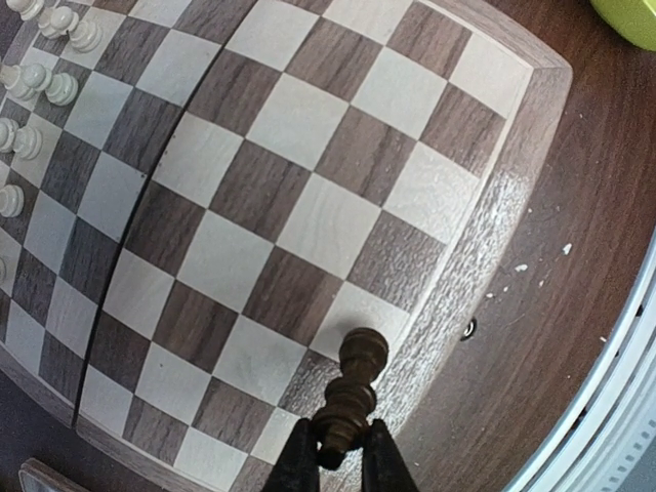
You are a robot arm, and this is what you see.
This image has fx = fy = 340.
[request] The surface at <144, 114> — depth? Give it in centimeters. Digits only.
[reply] 12.0
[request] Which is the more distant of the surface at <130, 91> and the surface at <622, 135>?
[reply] surface at <622, 135>
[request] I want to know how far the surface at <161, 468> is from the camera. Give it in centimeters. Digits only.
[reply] 13.5
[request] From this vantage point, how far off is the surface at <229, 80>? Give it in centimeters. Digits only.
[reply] 12.0
